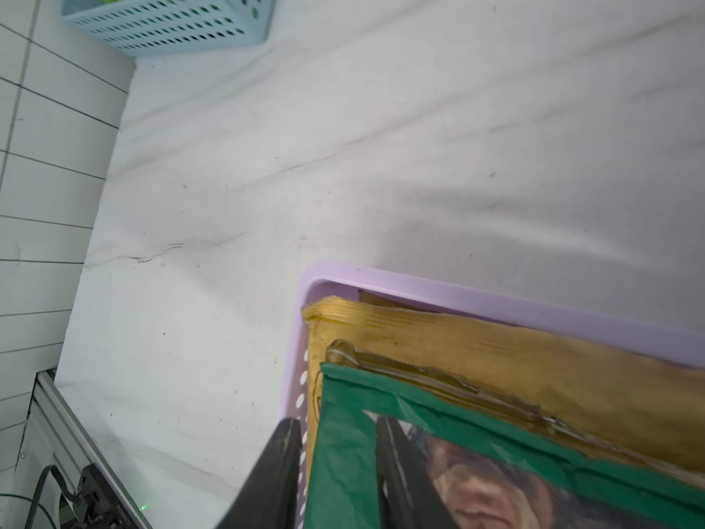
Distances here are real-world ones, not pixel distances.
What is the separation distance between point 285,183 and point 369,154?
8.8 cm

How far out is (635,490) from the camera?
11.1 cm

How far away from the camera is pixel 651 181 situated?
0.181m

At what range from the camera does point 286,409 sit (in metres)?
0.182

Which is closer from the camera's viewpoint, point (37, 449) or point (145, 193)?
point (145, 193)

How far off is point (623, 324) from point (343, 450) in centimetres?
12.3

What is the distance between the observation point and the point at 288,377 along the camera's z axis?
7.15 inches

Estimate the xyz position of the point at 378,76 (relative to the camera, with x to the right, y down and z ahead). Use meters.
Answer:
(0.022, -0.150, 0.254)

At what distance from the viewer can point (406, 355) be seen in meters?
0.150

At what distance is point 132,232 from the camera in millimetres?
394

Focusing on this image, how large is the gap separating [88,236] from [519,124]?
60.2cm

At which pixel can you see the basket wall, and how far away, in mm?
(475,293), 139 mm

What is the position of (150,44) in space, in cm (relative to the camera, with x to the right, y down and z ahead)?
(-26.5, -26.7, 37.2)

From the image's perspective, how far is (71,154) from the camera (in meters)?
0.417

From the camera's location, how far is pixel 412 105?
24.1 centimetres

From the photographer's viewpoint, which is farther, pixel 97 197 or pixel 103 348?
pixel 97 197

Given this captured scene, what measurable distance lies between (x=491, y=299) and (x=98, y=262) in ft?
1.744
